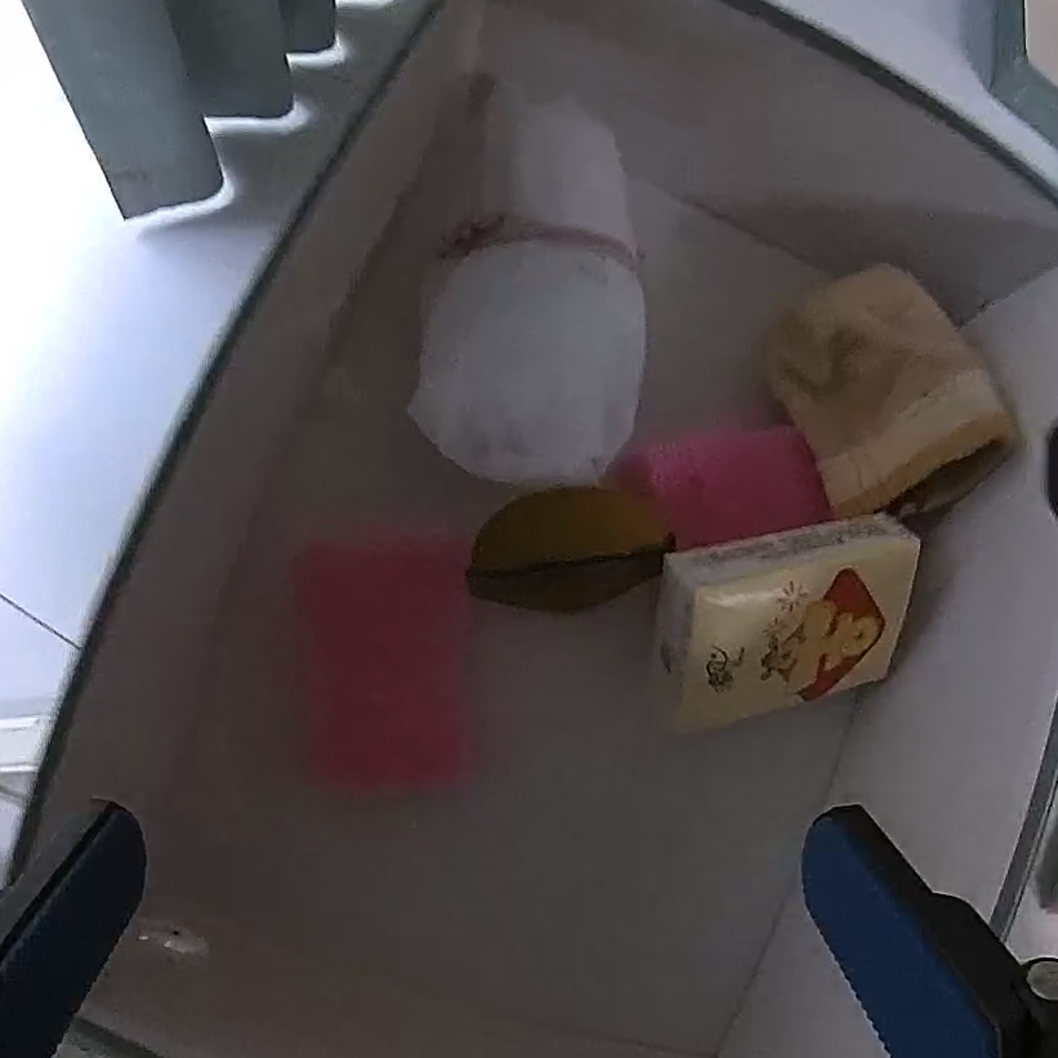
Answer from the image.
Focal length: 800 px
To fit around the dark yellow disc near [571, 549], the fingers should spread 5 centimeters.
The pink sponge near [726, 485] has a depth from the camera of 21 centimeters.
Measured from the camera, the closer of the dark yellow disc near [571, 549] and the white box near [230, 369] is the white box.
